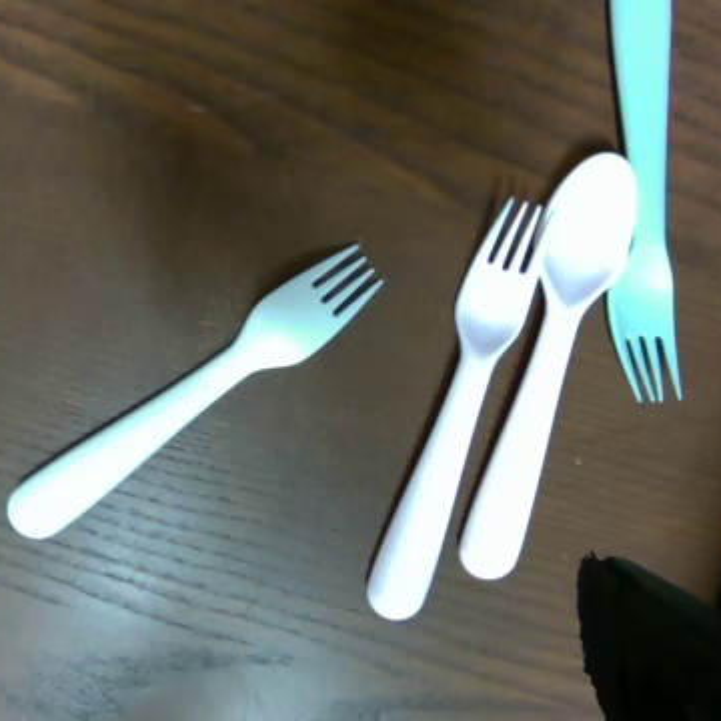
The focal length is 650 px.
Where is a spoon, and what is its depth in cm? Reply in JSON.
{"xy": [589, 213], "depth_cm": 23.1}
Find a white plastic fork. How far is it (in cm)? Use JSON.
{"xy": [309, 309], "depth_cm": 22.9}
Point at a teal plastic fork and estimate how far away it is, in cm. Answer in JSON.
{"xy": [643, 297], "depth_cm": 23.9}
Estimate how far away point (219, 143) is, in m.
0.230
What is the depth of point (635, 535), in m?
0.253
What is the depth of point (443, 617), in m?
0.252
